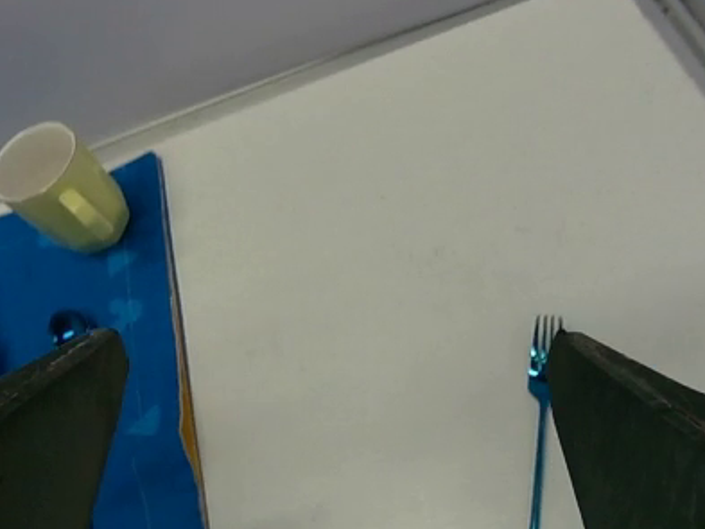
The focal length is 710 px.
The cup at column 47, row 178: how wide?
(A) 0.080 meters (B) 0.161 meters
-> A
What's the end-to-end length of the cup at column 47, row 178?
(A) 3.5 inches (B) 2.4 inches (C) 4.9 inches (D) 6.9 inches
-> C
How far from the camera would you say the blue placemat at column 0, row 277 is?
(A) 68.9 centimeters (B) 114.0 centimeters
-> A
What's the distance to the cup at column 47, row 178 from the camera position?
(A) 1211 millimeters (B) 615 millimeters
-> B
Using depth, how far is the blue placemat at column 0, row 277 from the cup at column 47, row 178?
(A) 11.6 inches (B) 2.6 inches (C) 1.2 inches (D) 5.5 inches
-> D
